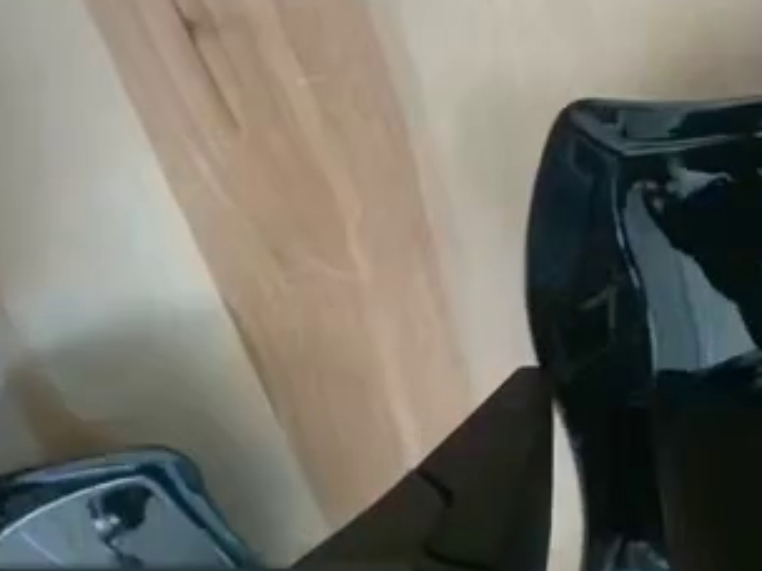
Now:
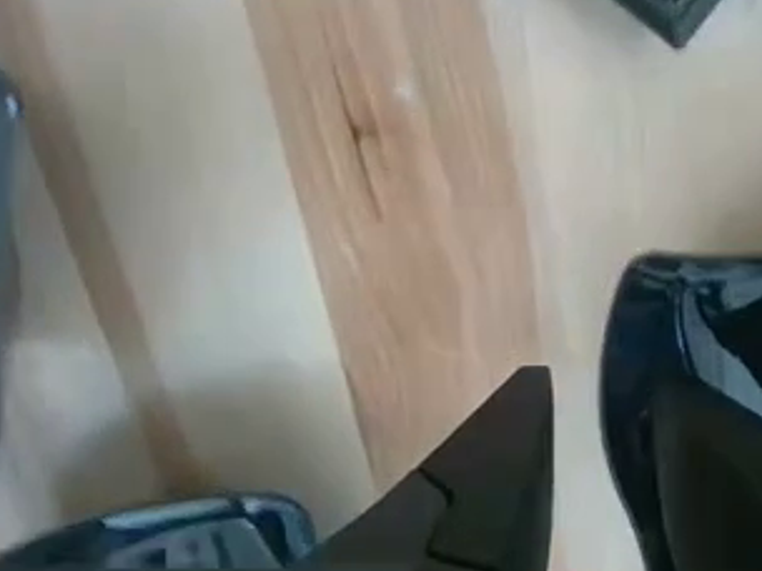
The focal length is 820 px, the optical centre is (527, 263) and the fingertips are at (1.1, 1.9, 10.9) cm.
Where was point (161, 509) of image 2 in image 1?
[39, 475]
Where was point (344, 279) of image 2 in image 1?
[208, 204]
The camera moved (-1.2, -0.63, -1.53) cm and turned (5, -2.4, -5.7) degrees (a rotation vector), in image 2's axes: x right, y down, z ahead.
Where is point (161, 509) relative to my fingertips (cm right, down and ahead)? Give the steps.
Same point in image 1: (39, 475)
Lens distortion: small
Without the rotation = (39, 475) rotated by (-5, 2.4, 5.7) degrees = (51, 498)
Shift in x = 51 - 161 = -110 px
Pixels from centre = 51 - 527 = -476 px
Depth = (focal length * move right - pixels from centre * move ahead) / shift = (820 * (-1.2) - (-476) * (-1.53)) / (-110) = (-984 - 728.28) / (-110) = -1712.28 / (-110) = 15.6 cm
Right of the camera = (x - centre x) * depth / focal length = (161 - 527) * 15.6 / 820 = -7.0 cm
Down from the camera = (y - centre y) * depth / focal length = (509 - 263) * 15.6 / 820 = 4.7 cm
From the fingertips = (right, down, depth) - fingertips = (-7.0, 4.7, 15.6) - (1.1, 1.9, 10.9) = (-8.1, 2.8, 4.7) cm
Between the fingers? no
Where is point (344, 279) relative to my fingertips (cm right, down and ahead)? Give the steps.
Same point in image 1: (208, 204)
Lens distortion: small
Without the rotation = (208, 204) rotated by (-5, 2.4, 5.7) degrees = (252, 247)
Shift in x = 252 - 344 = -92 px
Pixels from centre = 252 - 527 = -275 px
Depth = (focal length * move right - pixels from centre * move ahead) / shift = (820 * (-1.2) - (-275) * (-1.53)) / (-92) = (-984 - 420.75) / (-92) = -1404.75 / (-92) = 15.3 cm
Right of the camera = (x - centre x) * depth / focal length = (344 - 527) * 15.3 / 820 = -3.4 cm
Down from the camera = (y - centre y) * depth / focal length = (279 - 263) * 15.3 / 820 = 0.3 cm
From the fingertips = (right, down, depth) - fingertips = (-3.4, 0.3, 15.3) - (1.1, 1.9, 10.9) = (-4.5, -1.6, 4.4) cm
Between the fingers? no
